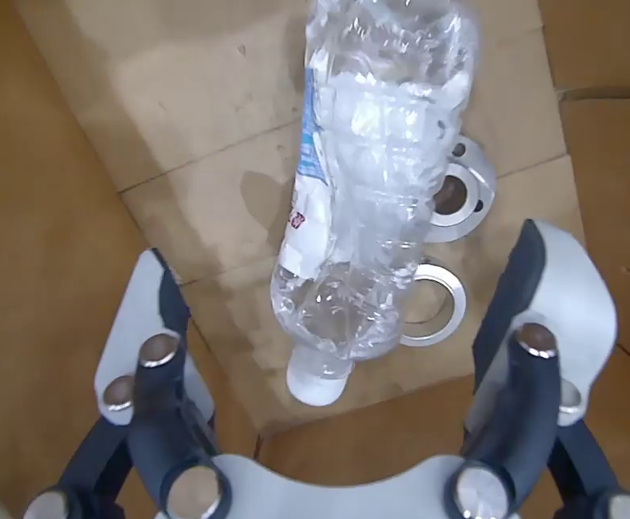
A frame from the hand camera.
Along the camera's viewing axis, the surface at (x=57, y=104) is 7.2 in out.
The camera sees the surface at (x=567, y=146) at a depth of 6.9 in.
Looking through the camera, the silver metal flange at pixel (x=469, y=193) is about 7.1 in away.
